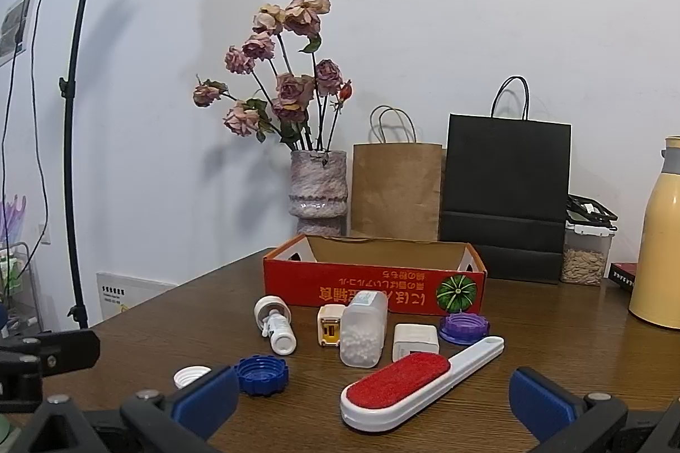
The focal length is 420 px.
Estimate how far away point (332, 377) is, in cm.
41.7
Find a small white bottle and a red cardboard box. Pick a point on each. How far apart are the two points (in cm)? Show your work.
Small white bottle: pixel (363, 325), depth ≈ 43.4 cm
Red cardboard box: pixel (425, 277), depth ≈ 58.7 cm
Gap in the image plane ≈ 9.6 cm
Depth gap = 58.7 − 43.4 = 15.3 cm
Straight-line distance = √(gap in the image plane² + depth gap²) = √(9.6² + 15.3²) = 18.1 cm
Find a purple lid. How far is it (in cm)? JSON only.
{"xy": [462, 328], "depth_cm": 50.5}
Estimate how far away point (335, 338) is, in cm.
48.5
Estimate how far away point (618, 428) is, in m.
0.075
